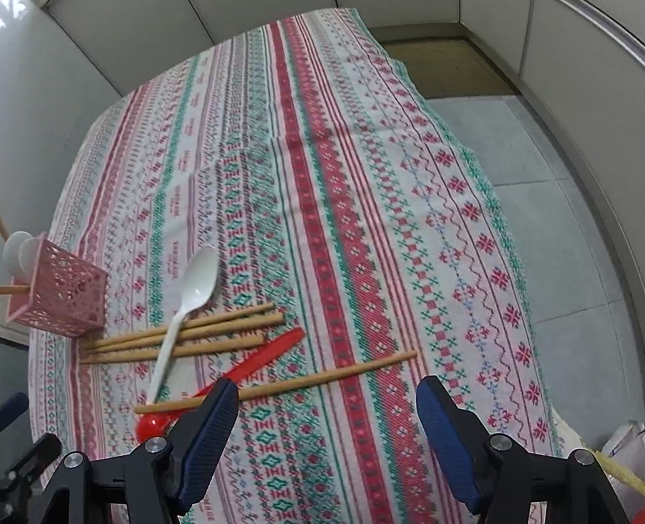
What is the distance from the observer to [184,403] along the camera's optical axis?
8.40 inches

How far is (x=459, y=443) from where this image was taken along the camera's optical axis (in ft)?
0.229

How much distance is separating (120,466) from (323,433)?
0.503ft

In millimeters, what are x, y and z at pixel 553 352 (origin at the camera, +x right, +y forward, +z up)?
(411, 423, -146)

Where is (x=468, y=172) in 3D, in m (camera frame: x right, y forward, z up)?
(0.124, 0.241, 0.081)

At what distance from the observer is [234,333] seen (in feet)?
0.760

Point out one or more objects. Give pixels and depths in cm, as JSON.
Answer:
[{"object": "single chopstick", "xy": [277, 386], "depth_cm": 20.4}]

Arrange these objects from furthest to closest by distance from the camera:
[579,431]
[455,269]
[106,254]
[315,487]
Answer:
[579,431] > [106,254] > [455,269] > [315,487]

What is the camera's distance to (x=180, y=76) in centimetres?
46.2

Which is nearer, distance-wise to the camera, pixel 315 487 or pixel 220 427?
pixel 220 427

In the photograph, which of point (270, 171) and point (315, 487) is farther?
point (270, 171)

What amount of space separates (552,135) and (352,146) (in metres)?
0.689

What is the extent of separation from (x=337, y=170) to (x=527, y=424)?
0.252 meters

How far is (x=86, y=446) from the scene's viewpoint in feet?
0.711

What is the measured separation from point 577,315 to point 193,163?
66.8 cm

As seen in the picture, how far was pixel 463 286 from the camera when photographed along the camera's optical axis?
203 millimetres

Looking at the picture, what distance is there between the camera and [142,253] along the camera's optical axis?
290 millimetres

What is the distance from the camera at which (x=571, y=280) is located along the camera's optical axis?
1.511 ft
